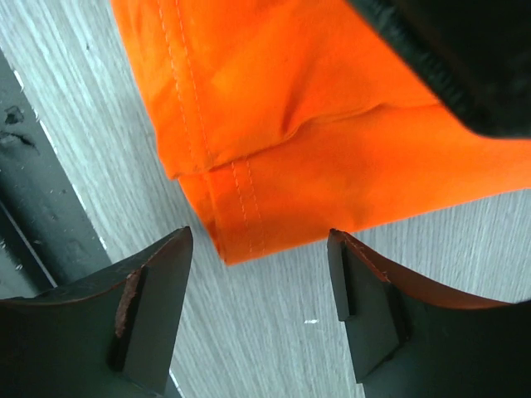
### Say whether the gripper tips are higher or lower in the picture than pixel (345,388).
The gripper tips are higher in the picture.

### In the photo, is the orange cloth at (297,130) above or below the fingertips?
In the photo, the orange cloth at (297,130) is above the fingertips.

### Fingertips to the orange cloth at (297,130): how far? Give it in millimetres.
Something like 51 millimeters.

